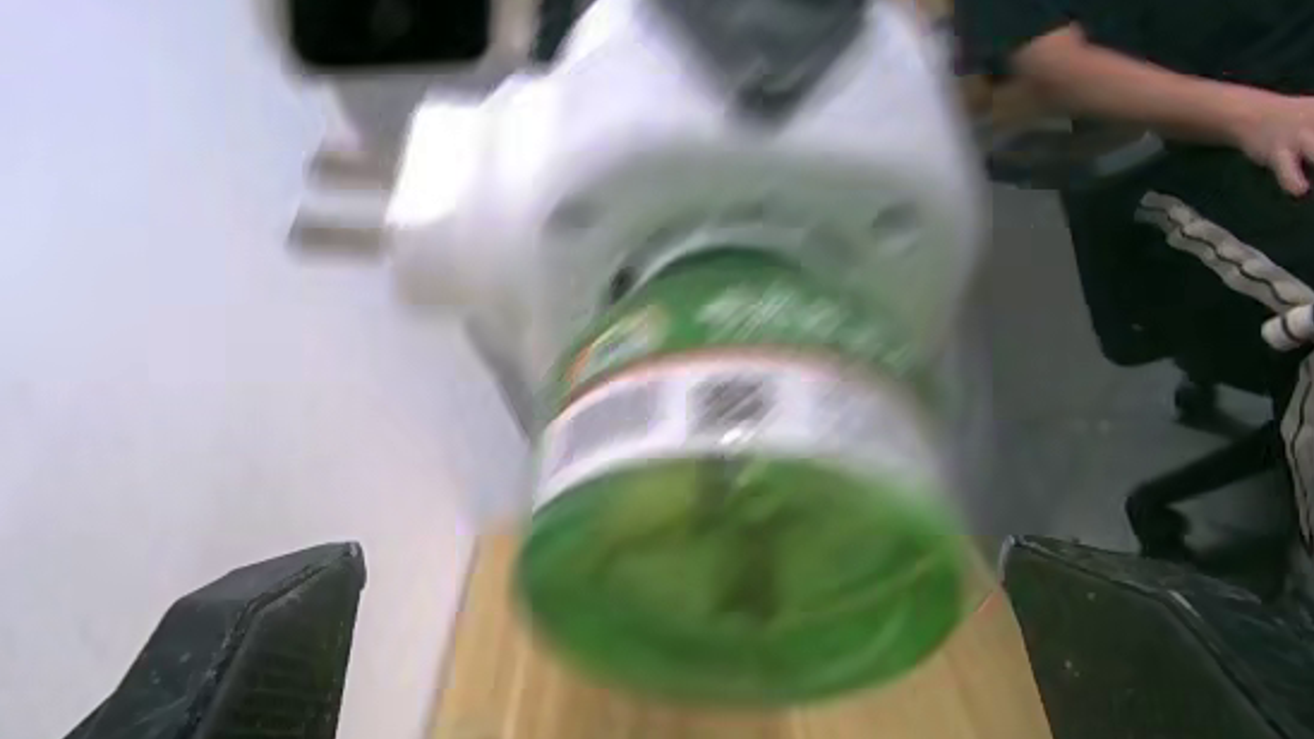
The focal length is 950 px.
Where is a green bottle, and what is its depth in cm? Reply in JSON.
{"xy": [696, 411], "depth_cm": 8.8}
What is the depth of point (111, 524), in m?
0.353
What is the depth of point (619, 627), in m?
0.101
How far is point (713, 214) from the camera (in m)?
0.111
